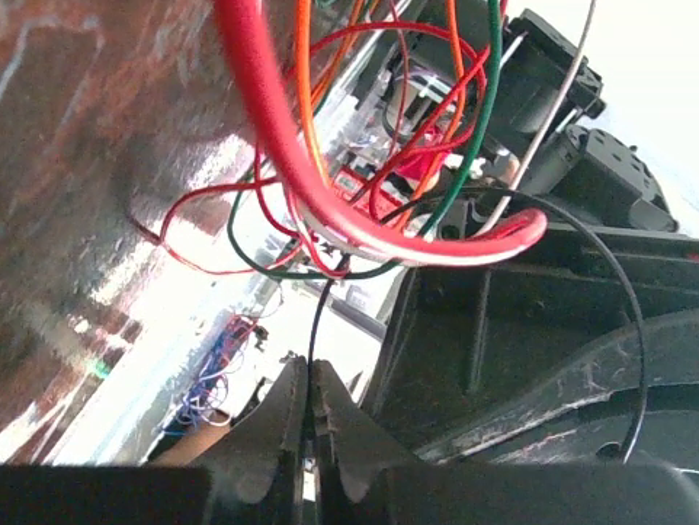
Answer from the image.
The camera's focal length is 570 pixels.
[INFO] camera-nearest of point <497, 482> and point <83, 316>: point <497, 482>
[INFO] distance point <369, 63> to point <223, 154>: 252 mm
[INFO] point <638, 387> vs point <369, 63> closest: point <638, 387>
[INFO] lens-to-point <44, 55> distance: 56 mm
